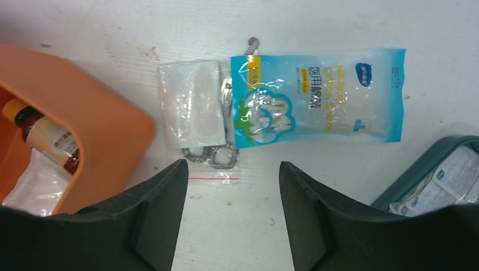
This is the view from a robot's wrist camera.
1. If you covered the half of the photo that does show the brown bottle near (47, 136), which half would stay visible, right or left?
right
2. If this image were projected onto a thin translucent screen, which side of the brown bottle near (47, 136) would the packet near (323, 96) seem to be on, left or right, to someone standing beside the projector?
right
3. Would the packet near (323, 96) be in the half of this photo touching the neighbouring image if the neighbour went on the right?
yes
